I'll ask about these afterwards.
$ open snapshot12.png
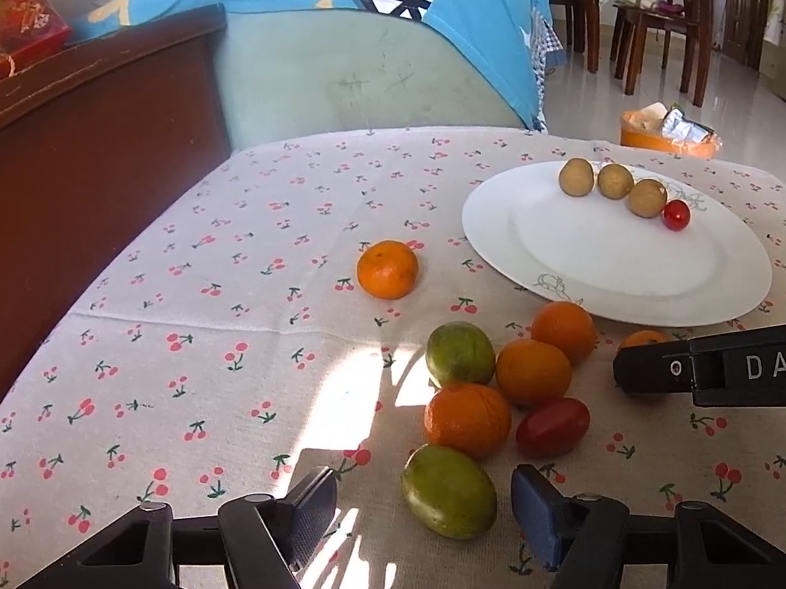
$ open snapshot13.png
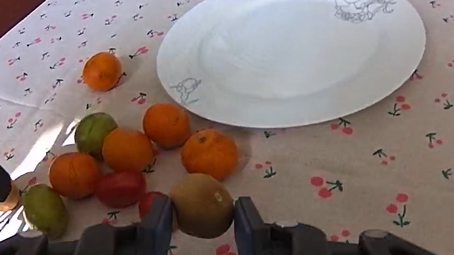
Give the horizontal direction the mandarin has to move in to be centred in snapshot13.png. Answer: right
